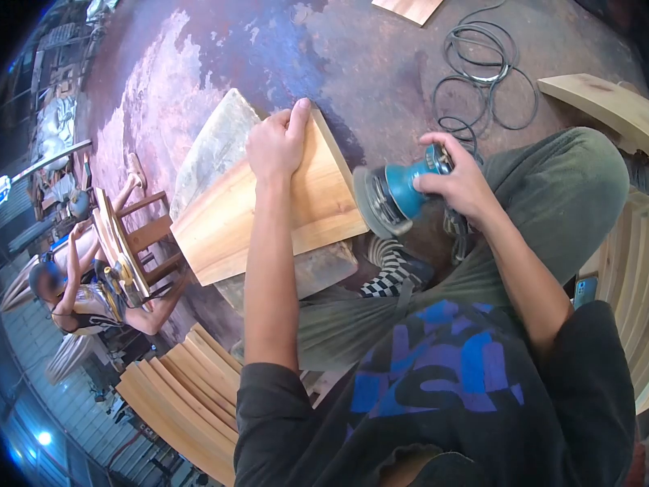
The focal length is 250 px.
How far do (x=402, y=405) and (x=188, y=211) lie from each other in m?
0.580

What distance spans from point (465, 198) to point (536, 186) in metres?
0.113

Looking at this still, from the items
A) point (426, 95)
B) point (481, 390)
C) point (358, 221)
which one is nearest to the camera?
point (481, 390)

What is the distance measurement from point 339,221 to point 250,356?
0.742ft

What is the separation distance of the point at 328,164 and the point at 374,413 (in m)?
0.308

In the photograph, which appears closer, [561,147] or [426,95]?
[561,147]

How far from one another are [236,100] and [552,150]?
1.684 feet

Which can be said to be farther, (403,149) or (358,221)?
(403,149)

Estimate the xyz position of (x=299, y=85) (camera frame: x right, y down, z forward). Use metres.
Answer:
(-0.091, -0.507, 0.682)

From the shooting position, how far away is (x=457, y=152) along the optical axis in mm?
278

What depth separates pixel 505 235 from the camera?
9.39 inches

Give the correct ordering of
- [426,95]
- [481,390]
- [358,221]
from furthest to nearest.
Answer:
[426,95]
[358,221]
[481,390]

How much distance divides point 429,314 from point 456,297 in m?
0.075

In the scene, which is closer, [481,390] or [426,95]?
[481,390]

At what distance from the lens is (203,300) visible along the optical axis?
162.4 centimetres

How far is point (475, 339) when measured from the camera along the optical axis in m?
0.227

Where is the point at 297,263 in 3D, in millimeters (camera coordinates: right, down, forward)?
(-53, 39, 488)

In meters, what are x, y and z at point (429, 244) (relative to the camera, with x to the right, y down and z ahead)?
(0.331, 0.002, 0.739)

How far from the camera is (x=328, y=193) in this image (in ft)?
1.159

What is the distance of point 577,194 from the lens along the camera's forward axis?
0.173 meters

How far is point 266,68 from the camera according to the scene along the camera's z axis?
69.6 cm

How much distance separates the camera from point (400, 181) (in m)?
0.330

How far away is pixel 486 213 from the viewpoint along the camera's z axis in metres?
0.249
